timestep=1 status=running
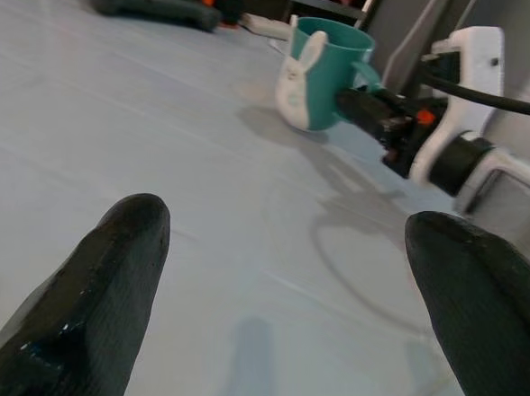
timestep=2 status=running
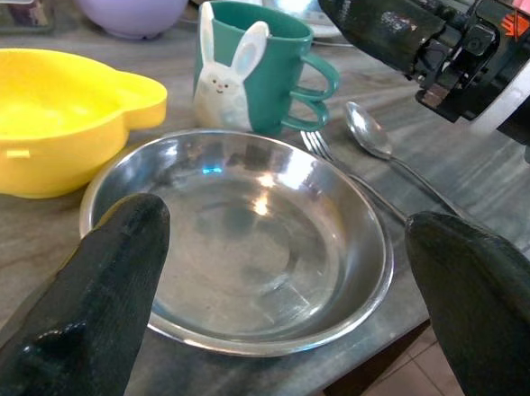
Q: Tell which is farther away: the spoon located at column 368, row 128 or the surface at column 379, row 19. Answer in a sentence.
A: It's the spoon located at column 368, row 128.
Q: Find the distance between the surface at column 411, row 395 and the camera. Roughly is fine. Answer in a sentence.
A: The camera is 92 centimeters from the surface at column 411, row 395.
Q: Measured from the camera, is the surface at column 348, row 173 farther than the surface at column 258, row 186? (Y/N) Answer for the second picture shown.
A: Y
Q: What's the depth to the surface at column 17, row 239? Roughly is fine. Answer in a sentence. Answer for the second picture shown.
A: It's 18 centimeters away.
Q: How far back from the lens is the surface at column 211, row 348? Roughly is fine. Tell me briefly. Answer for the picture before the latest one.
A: Roughly 16 centimeters from the viewpoint.
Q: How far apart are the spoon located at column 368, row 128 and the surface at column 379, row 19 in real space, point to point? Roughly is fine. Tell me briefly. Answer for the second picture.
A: About 16 centimeters apart.
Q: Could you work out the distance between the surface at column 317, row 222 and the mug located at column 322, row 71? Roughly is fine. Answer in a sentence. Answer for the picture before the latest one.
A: I get 15 centimeters.
